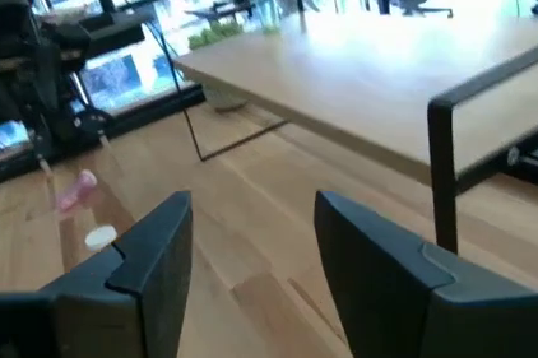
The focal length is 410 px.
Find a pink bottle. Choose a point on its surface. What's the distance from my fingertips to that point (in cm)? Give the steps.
Where the fingertips would meet: pixel (261, 205), depth ≈ 10.9 cm
Pink bottle: pixel (78, 193), depth ≈ 56.4 cm
Ahead = object depth − fingertip depth = 56.4 − 10.9 = 45.5 cm
Right of the fingertips ≈ -20.6 cm
Down from the fingertips ≈ 6.0 cm
Total distance = √(ahead² + right² + down²) = √(45.5² + (-20.6)² + 6.0²) = 50.3 cm
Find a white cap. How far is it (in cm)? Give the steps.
Position in the image: (94, 237)
Edge pixels: (86, 245), (115, 229)
Apparent size = √((115 − 86)² + (245 − 229)²) = 33 px
Physical size ≈ 2.7 cm
Depth = focal length × physical size / apparent size = 410 × 2.7 / 33 = 33.5 cm
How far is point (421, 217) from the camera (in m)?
0.361
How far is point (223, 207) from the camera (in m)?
0.455
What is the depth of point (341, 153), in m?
0.490
